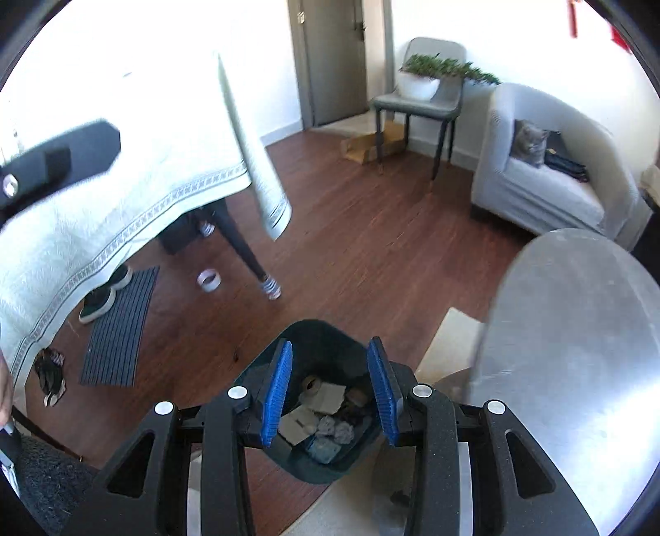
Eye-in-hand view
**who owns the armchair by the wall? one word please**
unknown

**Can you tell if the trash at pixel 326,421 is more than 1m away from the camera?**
no

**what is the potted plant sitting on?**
the potted plant is sitting on a grey chair.

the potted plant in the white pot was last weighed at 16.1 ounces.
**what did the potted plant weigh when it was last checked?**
it weighed 16.1 ounces.

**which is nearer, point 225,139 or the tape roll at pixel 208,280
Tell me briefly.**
Of point 225,139 and the tape roll at pixel 208,280, the camera is closer to point 225,139.

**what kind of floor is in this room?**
reddish-brown wood-look floor

